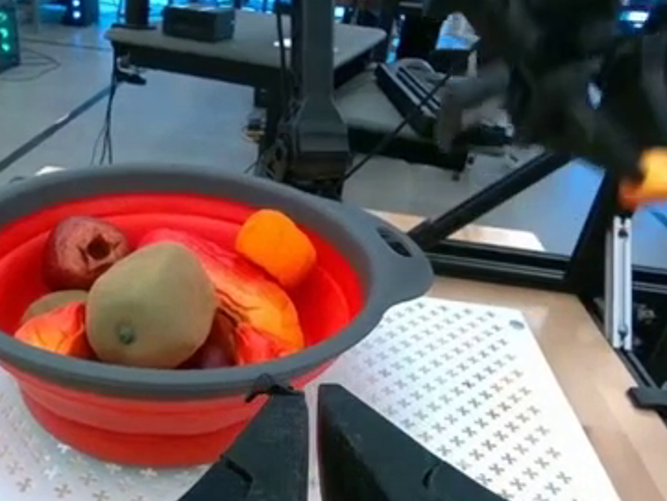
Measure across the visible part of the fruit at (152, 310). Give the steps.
Real size ≈ 5.5 cm
Edge pixels: (92, 348), (207, 276)
Size in pixels = √((207 - 92)² + (348 - 276)²) = 136 px
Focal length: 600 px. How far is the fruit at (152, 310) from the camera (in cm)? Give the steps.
Depth = focal length · real size / size in pixels = 600 · 5.5 / 136 = 24.3 cm
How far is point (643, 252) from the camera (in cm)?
292.2
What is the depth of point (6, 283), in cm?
28.5
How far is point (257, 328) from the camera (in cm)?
27.3
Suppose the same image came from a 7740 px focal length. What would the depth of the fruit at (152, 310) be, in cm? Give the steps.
Depth = focal length · real size / size in pixels = 7740 · 5.5 / 136 = 313.0 cm
